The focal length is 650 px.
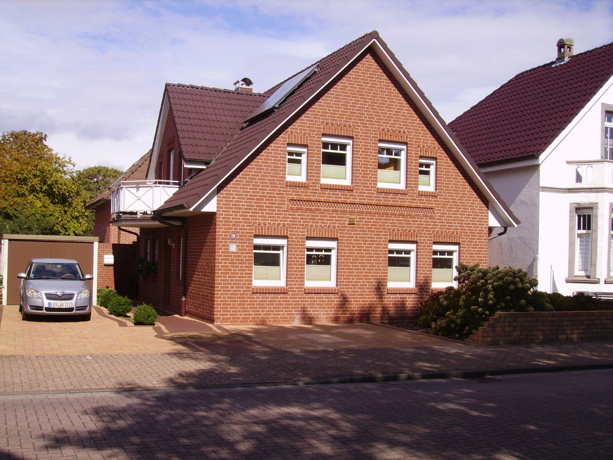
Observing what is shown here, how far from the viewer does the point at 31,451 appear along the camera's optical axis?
6.11 meters

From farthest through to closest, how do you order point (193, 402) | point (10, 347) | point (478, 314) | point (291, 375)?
point (478, 314)
point (10, 347)
point (291, 375)
point (193, 402)

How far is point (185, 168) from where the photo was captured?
2048 centimetres

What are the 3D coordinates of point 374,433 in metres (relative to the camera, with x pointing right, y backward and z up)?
(0.76, -7.24, -2.28)

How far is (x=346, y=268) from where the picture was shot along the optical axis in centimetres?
1827

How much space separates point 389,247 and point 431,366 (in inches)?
295

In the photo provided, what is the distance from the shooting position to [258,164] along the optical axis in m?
17.3

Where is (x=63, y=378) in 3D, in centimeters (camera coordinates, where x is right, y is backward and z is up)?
(-363, -962, -221)

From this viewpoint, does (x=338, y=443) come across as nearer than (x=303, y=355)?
Yes

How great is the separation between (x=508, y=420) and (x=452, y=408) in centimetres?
83

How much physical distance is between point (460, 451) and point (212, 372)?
16.2 feet

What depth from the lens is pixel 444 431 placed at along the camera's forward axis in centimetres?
750

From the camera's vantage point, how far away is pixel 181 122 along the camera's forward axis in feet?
67.3

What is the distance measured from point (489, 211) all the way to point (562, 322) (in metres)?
5.27

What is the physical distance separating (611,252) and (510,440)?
53.1 ft

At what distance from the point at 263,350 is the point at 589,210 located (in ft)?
44.5

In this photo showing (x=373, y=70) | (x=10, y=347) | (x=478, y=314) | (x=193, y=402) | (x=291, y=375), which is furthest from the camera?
(x=373, y=70)

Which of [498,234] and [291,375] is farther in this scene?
[498,234]

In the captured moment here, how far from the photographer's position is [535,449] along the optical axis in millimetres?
6879

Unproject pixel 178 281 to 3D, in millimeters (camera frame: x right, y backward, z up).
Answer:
(-4038, -20297, -1614)

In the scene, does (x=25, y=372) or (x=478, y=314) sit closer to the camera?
(x=25, y=372)

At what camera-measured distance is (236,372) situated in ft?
34.8

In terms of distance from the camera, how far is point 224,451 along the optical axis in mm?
6363
